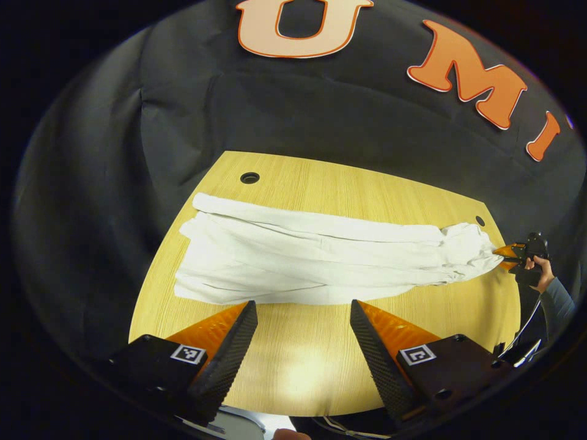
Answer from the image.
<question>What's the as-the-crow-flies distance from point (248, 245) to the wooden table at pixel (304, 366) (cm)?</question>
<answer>My estimate is 29.4 cm.</answer>
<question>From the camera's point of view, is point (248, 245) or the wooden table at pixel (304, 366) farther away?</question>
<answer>Looks like point (248, 245).</answer>
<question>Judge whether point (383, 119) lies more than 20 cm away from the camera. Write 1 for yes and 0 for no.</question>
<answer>1</answer>
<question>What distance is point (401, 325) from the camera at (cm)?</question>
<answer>Looks like 9.0 cm.</answer>
